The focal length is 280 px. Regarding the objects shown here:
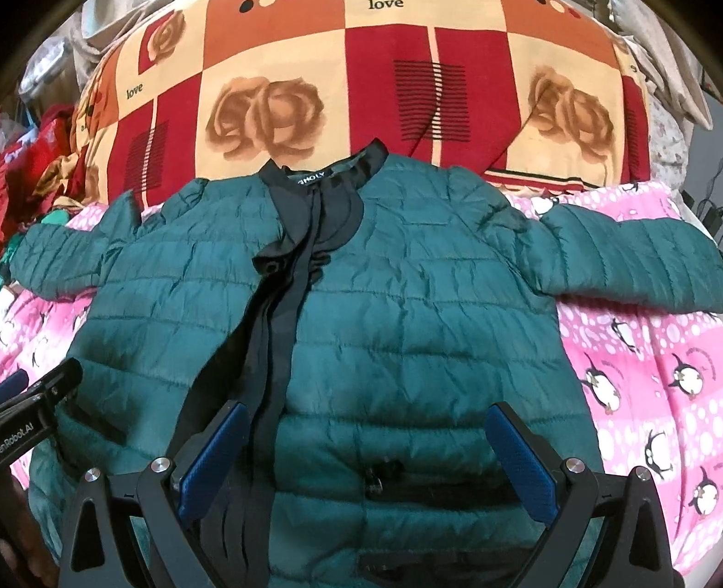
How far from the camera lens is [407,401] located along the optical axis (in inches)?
5.75

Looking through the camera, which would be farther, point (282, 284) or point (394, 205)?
point (394, 205)

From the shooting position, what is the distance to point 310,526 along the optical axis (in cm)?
10.0

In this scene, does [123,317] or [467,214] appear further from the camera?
[467,214]

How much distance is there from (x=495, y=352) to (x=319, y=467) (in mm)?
130

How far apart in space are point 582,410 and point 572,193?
360 mm

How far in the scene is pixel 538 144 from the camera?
1.110 feet

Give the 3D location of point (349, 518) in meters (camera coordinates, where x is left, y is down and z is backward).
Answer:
(0.006, 0.106, -0.104)

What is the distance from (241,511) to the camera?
3.95 inches

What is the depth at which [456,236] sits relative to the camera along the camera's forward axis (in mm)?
259

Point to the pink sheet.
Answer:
(645, 356)

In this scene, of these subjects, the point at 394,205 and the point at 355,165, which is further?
the point at 355,165

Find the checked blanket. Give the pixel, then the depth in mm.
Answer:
[382,89], 335 mm

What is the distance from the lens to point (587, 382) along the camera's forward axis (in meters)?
0.17

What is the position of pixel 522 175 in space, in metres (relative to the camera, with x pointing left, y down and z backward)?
(-0.239, -0.186, -0.353)

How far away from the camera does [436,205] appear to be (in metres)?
0.30

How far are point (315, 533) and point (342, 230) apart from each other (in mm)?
240

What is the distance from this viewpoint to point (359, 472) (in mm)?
121

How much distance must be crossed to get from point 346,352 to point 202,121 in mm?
469
